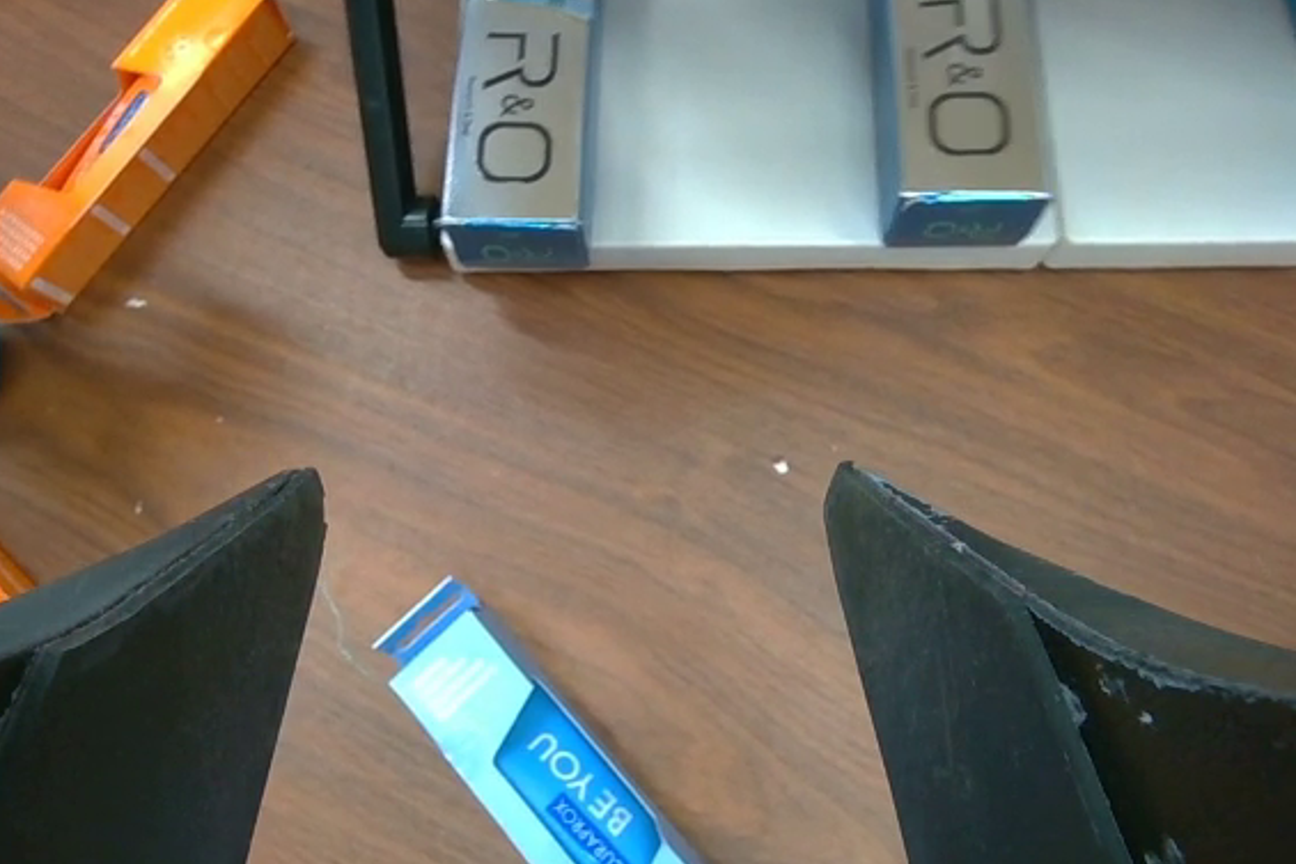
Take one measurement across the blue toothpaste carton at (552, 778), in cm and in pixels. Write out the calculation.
Physical size: about 4.0 cm
Edge pixels: (499, 824), (595, 742)
Size in pixels = sqrt((595 - 499)^2 + (824 - 742)^2) = 126 px
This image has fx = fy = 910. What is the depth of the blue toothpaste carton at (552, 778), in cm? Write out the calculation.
Depth = focal length * physical size / size in pixels = 910 * 4.0 / 126 = 28.9 cm
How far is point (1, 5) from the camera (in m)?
0.43
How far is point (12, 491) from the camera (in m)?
0.36
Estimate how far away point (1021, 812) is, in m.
0.08
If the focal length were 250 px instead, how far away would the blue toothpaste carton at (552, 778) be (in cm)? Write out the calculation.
Depth = focal length * physical size / size in pixels = 250 * 4.0 / 126 = 7.9 cm
